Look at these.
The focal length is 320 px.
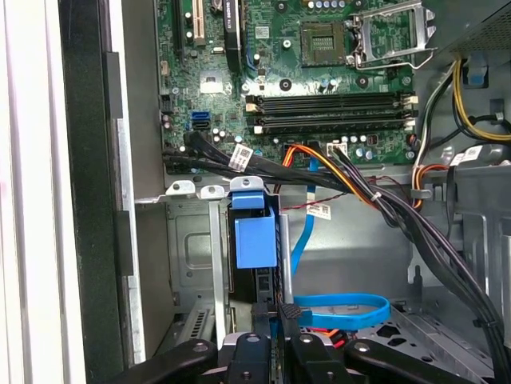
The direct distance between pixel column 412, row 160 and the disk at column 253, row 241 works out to 8.6 inches.
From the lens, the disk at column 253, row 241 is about 6.6 inches away.
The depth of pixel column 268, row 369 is 3.7 inches.
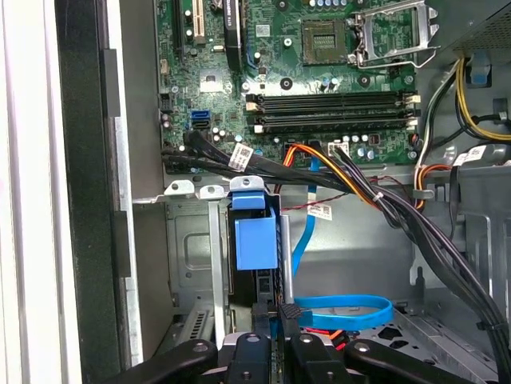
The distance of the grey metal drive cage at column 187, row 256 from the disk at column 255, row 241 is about 6.8 inches.
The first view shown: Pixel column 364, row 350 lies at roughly 4.3 inches from the camera.
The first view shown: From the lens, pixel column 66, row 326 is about 12.9 inches away.
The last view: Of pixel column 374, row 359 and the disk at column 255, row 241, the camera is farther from the disk at column 255, row 241.
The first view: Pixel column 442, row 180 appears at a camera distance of 10.5 inches.
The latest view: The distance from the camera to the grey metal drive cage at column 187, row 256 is 12.5 inches.
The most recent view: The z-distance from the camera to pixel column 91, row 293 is 5.7 inches.
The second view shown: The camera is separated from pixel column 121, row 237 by 5.9 inches.
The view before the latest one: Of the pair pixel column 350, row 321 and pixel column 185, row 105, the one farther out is pixel column 185, row 105.
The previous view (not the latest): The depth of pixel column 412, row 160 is 12.2 inches.
